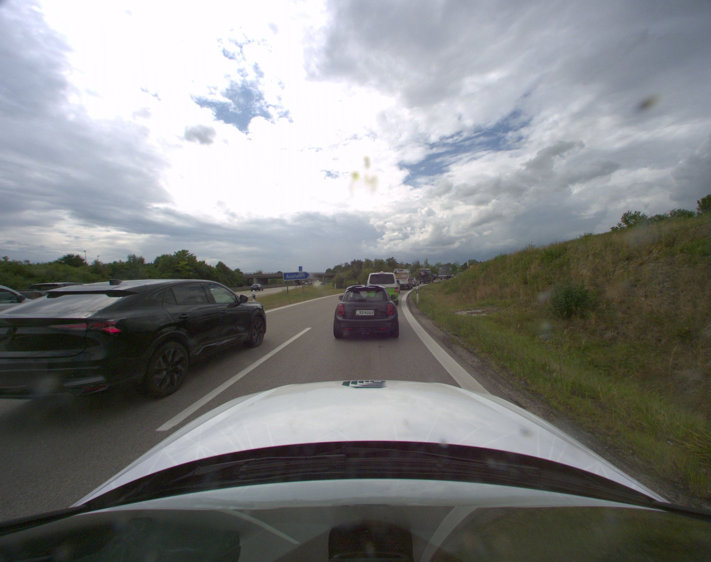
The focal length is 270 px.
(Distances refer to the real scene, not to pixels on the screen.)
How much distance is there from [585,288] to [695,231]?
287cm

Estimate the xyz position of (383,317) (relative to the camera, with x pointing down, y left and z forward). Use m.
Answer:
(0.96, -0.59, 6.82)

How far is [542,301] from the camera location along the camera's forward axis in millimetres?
10213

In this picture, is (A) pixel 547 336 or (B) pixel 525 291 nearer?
(A) pixel 547 336

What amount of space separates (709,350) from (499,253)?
18.0 meters

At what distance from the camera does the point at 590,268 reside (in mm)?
9662

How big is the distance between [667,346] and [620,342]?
72cm

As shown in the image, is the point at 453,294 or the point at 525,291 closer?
the point at 525,291

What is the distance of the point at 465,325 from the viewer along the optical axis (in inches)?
301

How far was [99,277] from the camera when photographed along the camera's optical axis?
1868 inches

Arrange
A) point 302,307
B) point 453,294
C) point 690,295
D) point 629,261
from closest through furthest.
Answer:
point 690,295
point 629,261
point 302,307
point 453,294

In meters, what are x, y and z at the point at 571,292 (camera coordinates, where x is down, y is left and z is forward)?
(0.39, -6.55, 8.25)

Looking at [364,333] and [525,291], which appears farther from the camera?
[525,291]

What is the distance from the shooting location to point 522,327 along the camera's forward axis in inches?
337

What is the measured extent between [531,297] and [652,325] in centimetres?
503

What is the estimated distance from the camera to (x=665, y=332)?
536 centimetres

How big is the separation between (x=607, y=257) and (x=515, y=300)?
3.35 metres

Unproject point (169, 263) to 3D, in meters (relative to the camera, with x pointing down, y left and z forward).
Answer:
(-4.24, 49.95, 69.42)

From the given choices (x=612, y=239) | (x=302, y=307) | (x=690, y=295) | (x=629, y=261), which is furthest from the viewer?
(x=302, y=307)

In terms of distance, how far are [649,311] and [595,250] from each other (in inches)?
223

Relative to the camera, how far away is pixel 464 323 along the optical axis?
346 inches

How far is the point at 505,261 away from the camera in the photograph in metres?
19.6

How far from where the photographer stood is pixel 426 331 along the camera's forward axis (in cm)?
775
